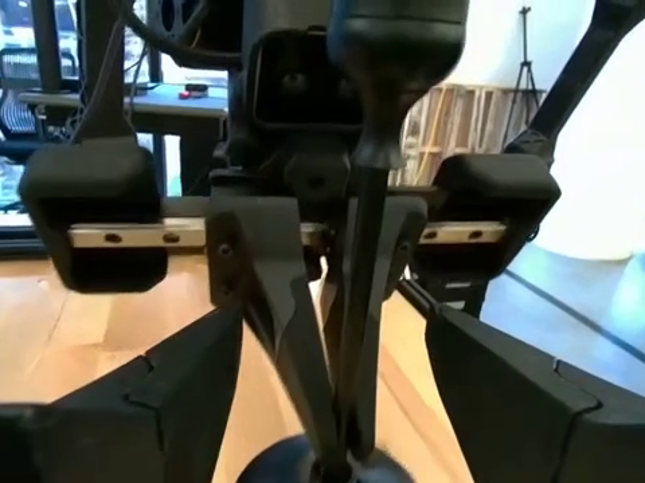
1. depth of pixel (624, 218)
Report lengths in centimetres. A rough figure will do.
320cm
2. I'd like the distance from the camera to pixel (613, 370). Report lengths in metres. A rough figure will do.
1.93m
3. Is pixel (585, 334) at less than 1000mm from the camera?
no
